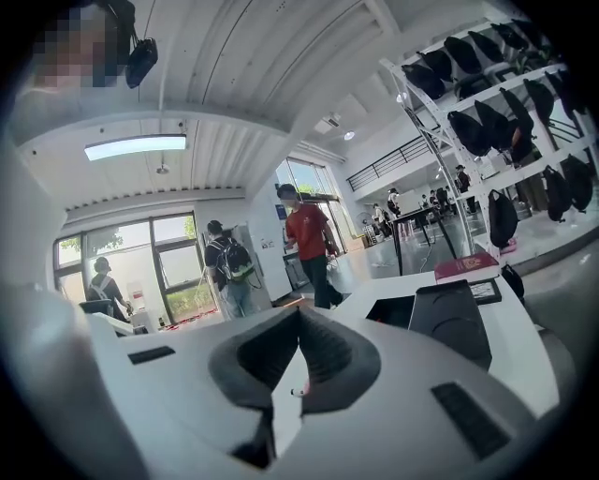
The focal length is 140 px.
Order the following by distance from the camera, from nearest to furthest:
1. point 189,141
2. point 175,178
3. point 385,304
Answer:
point 385,304, point 189,141, point 175,178

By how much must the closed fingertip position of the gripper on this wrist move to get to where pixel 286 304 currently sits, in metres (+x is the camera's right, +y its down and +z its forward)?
(-0.206, 1.128, 2.252)

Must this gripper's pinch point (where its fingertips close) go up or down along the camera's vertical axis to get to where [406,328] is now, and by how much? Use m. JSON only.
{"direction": "down", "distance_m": 0.173}

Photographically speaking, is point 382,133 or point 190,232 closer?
point 190,232

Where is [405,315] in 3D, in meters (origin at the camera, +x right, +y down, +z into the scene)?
(0.300, 0.219, 0.311)

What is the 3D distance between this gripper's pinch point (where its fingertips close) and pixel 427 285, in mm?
570

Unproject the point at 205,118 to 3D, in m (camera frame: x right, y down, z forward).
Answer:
(-1.019, -1.298, 1.093)

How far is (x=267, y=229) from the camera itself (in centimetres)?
326.4

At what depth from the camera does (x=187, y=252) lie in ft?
7.84

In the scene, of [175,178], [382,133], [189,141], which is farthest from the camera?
[382,133]

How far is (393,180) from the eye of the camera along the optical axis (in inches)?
174.14

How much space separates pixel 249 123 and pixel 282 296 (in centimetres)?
284.2

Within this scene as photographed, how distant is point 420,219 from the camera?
6.973 feet

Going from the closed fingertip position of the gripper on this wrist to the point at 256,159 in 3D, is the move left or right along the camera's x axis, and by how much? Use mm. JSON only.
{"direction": "left", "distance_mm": 780}

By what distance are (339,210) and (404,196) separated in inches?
147.72

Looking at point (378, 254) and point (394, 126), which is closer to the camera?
point (378, 254)

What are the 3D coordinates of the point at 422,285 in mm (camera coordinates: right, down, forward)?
(465, 180, 415)

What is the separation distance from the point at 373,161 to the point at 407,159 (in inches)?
50.45

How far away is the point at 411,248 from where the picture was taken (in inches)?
92.68

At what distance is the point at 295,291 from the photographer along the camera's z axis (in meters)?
2.74

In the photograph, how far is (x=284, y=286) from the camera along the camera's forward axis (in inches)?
105.95

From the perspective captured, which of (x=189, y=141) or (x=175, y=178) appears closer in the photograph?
(x=189, y=141)

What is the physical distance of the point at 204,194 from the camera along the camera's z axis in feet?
8.32

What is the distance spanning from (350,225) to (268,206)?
313.1 cm

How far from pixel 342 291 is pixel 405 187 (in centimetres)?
503.7

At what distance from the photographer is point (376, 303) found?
0.38 meters

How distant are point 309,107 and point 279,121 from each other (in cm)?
50.7
